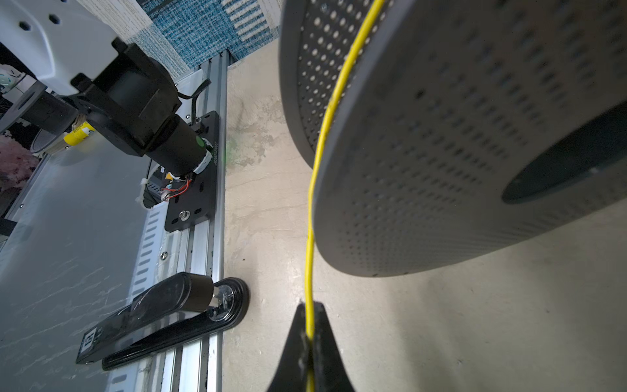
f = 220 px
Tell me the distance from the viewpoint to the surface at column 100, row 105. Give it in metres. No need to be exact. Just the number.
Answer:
0.20
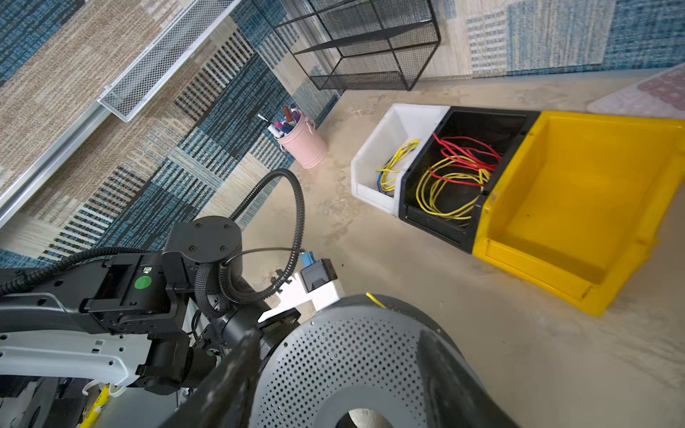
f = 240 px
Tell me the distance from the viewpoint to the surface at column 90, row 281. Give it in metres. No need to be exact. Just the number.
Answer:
0.25
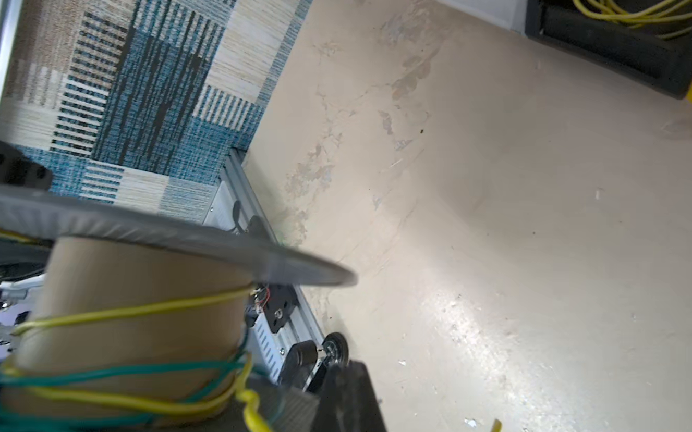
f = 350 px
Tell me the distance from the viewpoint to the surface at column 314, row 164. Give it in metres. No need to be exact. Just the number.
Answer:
0.54
